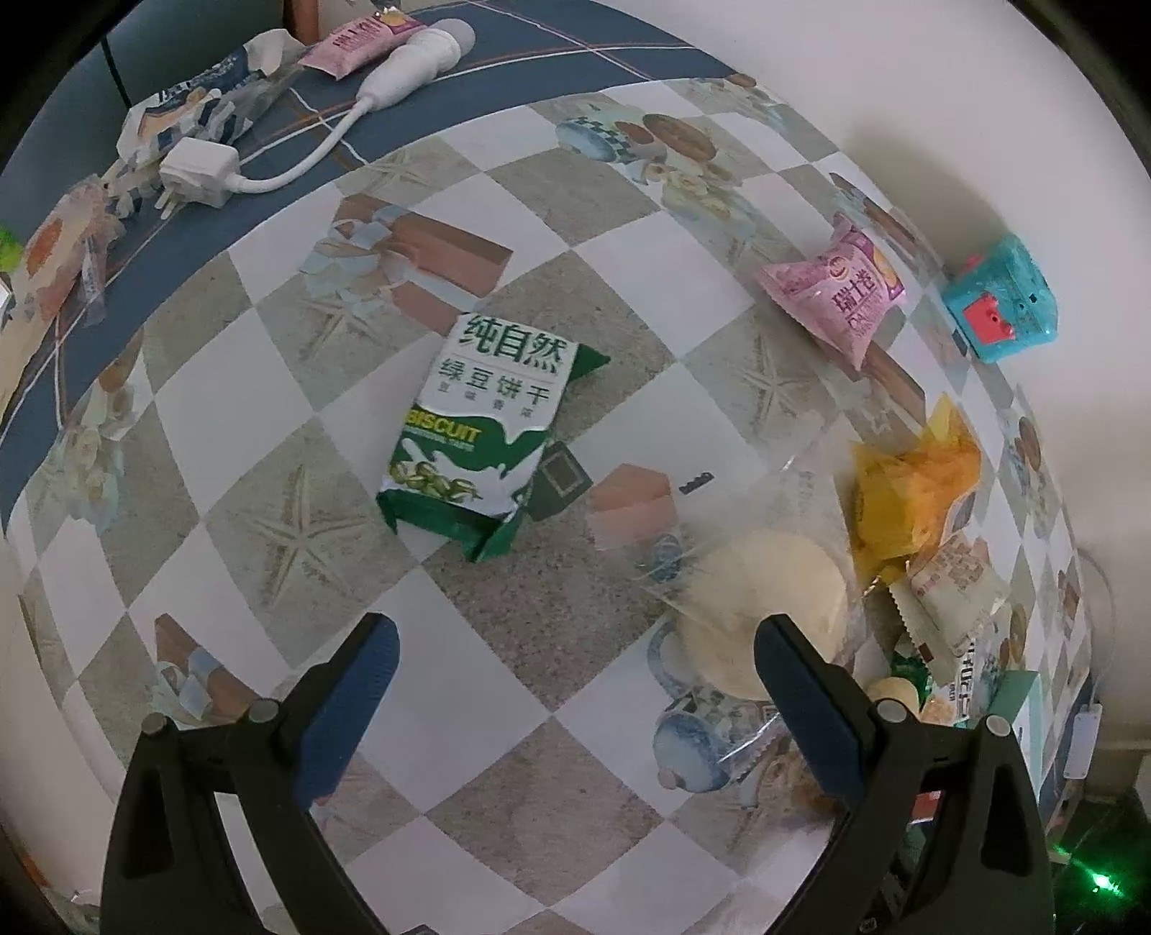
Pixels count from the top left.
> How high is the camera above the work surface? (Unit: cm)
14.5 cm
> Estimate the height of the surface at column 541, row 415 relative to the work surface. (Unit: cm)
2.5 cm
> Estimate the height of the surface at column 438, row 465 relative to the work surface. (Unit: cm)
2.5 cm
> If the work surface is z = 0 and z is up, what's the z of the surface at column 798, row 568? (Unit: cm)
3.8 cm
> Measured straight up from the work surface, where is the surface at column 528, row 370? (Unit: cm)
2.4 cm
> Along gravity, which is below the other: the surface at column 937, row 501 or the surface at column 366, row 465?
The surface at column 366, row 465
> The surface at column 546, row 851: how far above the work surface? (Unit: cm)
0.0 cm
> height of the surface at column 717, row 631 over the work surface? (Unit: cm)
2.4 cm
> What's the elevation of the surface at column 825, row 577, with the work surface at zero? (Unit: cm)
3.9 cm
